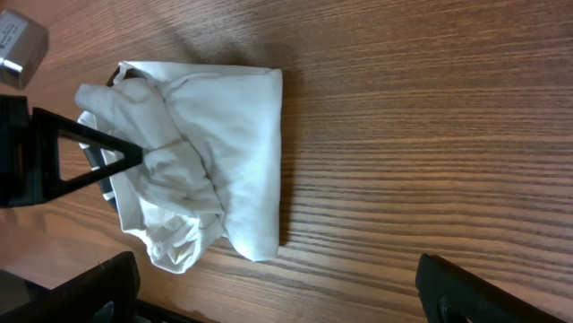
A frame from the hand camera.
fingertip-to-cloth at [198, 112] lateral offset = 70 mm left
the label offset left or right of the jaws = 175 mm left
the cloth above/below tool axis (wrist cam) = 9 mm up
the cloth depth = 234 mm
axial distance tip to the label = 134 mm
